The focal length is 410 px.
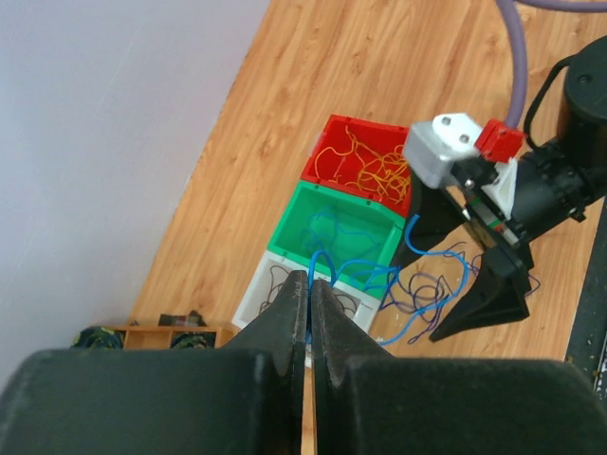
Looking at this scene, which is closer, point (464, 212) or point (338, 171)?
point (464, 212)

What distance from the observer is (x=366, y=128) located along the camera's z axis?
2.077 feet

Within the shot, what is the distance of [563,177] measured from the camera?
280 millimetres

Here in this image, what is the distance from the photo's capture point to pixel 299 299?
11.3 centimetres

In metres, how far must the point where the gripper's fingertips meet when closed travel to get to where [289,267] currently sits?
0.46

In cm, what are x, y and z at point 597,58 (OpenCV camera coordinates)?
(16.8, -9.7, 22.8)

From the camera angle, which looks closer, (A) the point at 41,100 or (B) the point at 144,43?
(A) the point at 41,100

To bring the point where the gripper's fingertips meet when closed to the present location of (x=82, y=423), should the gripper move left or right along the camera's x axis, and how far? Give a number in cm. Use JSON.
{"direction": "left", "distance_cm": 1.9}

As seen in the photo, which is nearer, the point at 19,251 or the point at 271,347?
the point at 271,347

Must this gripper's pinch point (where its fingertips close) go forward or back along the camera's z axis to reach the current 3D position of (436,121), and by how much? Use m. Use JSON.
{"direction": "forward", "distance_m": 0.104}

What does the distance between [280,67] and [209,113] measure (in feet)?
0.57

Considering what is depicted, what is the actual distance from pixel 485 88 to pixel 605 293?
0.35 m

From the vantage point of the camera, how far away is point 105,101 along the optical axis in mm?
662

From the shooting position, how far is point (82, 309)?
28.02 inches

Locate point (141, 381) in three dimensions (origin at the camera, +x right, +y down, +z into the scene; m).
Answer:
(-0.013, 0.012, 0.033)

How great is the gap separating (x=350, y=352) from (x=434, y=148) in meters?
0.19

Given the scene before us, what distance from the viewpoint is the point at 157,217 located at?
0.80 meters

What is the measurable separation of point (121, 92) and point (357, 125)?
0.39 meters

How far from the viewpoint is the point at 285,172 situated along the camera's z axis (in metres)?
0.76

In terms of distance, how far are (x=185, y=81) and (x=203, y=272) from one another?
1.199 ft

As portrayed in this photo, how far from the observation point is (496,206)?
271 millimetres

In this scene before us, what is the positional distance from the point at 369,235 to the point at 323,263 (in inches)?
3.37

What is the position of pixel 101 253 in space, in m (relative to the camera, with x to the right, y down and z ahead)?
(-0.353, 0.046, 0.717)

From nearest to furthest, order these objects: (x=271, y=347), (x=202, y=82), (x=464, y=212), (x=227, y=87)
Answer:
(x=271, y=347) < (x=464, y=212) < (x=202, y=82) < (x=227, y=87)

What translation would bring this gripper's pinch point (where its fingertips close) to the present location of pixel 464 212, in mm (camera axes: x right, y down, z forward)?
(136, -33, 199)

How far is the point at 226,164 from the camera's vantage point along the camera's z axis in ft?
2.69

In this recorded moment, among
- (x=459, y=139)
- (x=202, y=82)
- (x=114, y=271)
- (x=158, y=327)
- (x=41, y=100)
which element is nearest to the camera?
(x=459, y=139)
